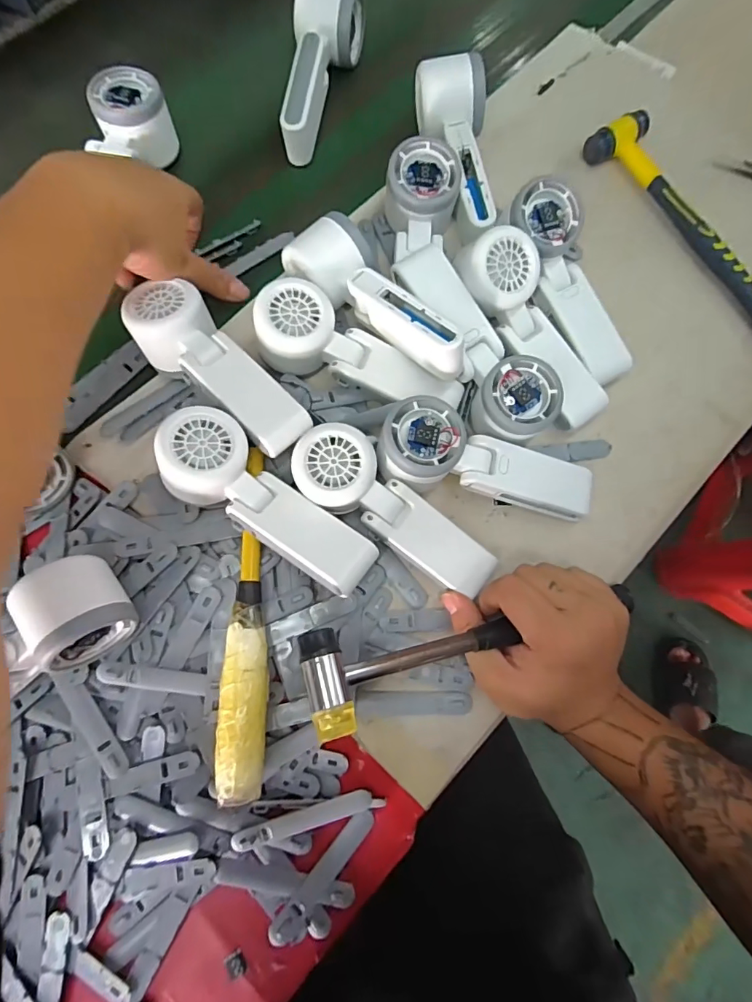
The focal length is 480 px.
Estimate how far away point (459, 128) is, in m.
0.38
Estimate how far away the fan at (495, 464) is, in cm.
35.6
